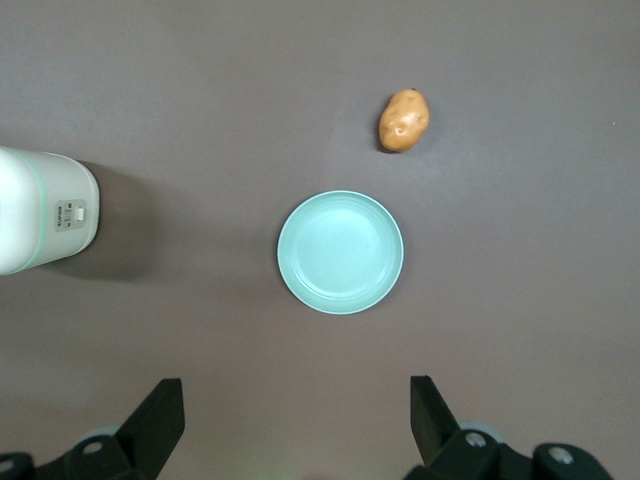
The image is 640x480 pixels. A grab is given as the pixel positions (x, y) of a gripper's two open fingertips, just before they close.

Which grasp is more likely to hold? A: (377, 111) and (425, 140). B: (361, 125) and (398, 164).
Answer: A

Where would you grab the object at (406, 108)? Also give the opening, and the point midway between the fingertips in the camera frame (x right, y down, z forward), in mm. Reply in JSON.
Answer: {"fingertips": [[378, 108], [426, 138]], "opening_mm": 86, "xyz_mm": [118, -177, 579]}

